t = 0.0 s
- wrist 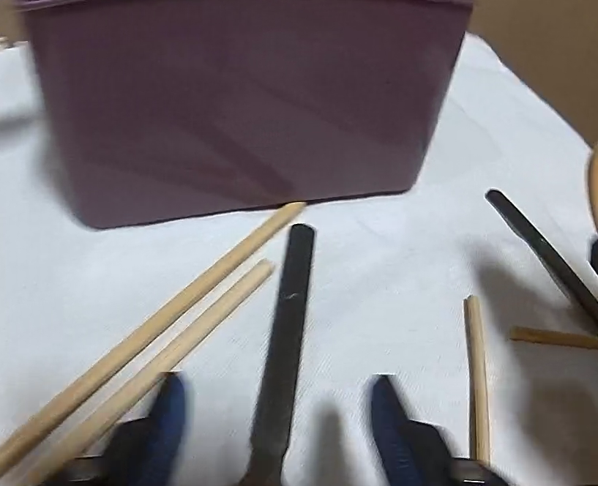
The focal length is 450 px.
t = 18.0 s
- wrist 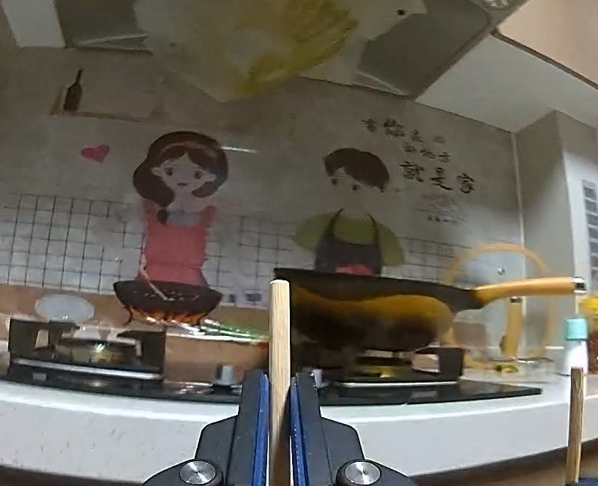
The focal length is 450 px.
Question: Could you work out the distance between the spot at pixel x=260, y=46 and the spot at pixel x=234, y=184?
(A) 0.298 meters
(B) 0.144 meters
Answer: A

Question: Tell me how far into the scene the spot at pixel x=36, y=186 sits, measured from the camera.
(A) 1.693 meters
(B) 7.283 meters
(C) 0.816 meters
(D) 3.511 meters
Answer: C

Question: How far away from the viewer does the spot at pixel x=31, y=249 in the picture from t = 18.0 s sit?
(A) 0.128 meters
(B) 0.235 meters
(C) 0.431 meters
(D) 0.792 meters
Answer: D

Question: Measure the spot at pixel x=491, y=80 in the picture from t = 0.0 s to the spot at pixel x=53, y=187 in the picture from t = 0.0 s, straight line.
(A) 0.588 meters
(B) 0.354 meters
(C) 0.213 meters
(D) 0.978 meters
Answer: B

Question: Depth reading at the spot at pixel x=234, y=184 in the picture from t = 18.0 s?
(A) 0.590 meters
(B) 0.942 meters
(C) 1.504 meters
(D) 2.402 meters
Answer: B

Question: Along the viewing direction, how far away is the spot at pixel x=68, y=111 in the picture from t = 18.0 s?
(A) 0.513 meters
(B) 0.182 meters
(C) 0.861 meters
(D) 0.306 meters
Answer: C

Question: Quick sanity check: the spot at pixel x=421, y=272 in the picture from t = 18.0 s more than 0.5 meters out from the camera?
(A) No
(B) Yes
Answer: B

